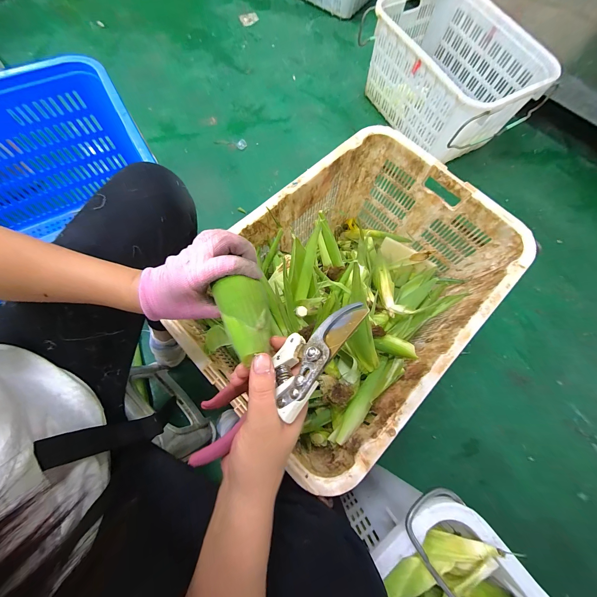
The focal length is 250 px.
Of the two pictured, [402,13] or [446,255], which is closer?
[446,255]

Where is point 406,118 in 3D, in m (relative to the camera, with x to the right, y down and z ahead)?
(0.443, -0.742, 1.040)

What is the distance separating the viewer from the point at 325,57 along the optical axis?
124.9 cm

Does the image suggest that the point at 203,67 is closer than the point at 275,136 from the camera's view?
No

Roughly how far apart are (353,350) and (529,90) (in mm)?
1010

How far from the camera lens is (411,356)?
50.7cm

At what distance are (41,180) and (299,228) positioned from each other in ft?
2.797

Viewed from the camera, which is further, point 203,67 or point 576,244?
point 203,67

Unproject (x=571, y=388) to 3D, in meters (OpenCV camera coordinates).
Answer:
(0.877, 0.290, 0.811)

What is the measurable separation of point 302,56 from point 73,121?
1059mm

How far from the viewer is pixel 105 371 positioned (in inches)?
15.70

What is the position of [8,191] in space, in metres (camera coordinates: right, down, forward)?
(-0.930, -0.342, 0.810)

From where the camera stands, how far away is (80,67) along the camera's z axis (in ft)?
2.088

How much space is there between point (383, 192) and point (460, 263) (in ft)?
0.971

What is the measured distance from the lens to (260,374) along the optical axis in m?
0.206

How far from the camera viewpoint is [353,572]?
0.280 m

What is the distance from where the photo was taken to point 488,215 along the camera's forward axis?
0.571 meters

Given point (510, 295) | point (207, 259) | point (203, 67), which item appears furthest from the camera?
point (203, 67)

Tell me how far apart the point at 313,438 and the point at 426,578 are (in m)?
0.247

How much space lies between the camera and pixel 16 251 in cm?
27.8

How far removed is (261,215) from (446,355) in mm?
444

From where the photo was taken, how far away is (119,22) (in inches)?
51.41

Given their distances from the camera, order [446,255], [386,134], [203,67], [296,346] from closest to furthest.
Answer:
[296,346] → [386,134] → [446,255] → [203,67]
